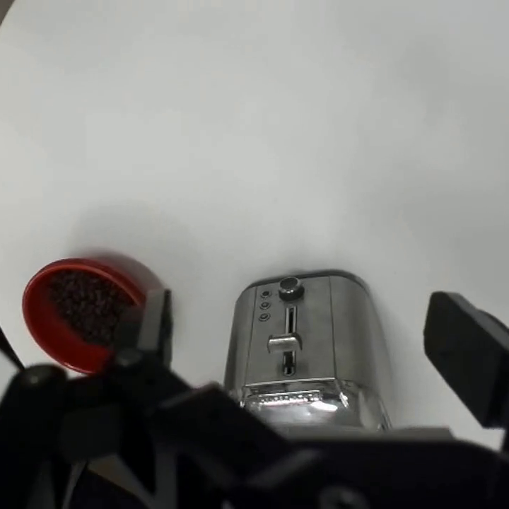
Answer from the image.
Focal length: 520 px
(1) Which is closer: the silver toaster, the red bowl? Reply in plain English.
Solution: When the silver toaster and the red bowl are compared by distance to the camera, the closer is the silver toaster.
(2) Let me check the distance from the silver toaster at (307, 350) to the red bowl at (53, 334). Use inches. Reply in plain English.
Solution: The distance from the silver toaster at (307, 350) to the red bowl at (53, 334) is 13.6 inches.
